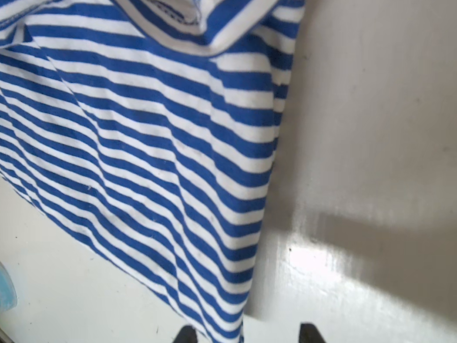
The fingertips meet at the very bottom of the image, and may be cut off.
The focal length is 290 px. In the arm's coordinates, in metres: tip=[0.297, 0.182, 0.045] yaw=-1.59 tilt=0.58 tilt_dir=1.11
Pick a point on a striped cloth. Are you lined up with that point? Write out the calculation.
Striped cloth: at (174, 77)
Going straight down, the gripper lands at: (285, 281)
Offset right in the image ≈ -0.032 m
Offset up in the image ≈ 0.078 m
Image right, in the arm's axes = (cos(yaw), sin(yaw)) = (cos(-1.59), sin(-1.59)) = (-0.019, -1.000)
Image up, in the arm's axes = (-sin(yaw), cos(yaw)) = (1.000, -0.019)
Move = offset right × image right + offset up × image up = -0.032 × (-0.019, -1.000) + 0.078 × (1.000, -0.019) = (0.079, 0.031) m
Target = tip + move = (0.297, 0.182) + (0.079, 0.031) = (0.376, 0.213) m
Distance to move = √(0.079² + 0.031²) = 0.085 m
Lined up (within 0.02 m)? 0.085 ≥ 0.02, so no
